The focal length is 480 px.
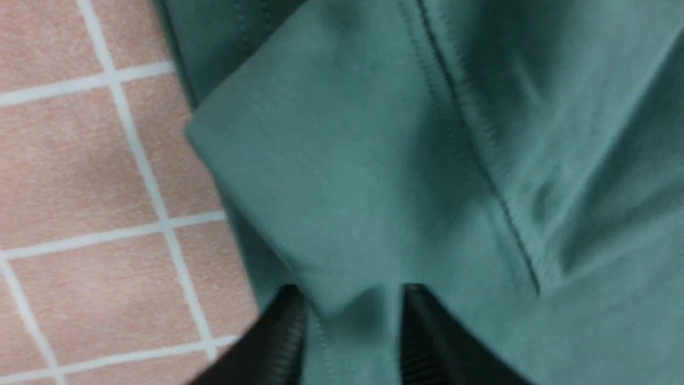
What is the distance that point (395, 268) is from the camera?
0.447 feet

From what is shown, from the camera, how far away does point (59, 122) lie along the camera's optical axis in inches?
4.75

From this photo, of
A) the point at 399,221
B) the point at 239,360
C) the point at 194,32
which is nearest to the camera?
the point at 239,360

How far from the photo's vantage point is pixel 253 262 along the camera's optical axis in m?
0.14

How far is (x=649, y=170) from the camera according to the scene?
0.443 feet

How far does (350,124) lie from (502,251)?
0.06 meters

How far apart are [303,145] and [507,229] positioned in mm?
63

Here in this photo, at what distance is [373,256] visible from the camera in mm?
135

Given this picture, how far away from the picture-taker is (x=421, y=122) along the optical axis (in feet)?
0.42

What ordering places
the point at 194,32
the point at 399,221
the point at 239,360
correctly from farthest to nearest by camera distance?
the point at 399,221
the point at 194,32
the point at 239,360

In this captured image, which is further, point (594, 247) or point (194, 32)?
point (594, 247)

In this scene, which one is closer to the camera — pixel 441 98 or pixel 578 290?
pixel 441 98

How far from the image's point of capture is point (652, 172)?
0.14m

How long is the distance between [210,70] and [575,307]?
128 mm

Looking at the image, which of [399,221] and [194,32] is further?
[399,221]

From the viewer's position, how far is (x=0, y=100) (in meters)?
0.12

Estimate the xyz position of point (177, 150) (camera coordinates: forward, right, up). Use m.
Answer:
(0.124, -0.043, 0.012)

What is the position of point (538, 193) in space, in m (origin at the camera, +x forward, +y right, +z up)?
(0.135, 0.054, 0.001)

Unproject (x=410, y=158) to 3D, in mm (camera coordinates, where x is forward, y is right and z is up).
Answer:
(129, 18, 11)

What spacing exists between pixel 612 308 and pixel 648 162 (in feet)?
0.16

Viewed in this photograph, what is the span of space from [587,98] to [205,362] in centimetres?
13.1

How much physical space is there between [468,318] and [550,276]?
0.090 feet

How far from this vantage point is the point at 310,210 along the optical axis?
0.412 ft
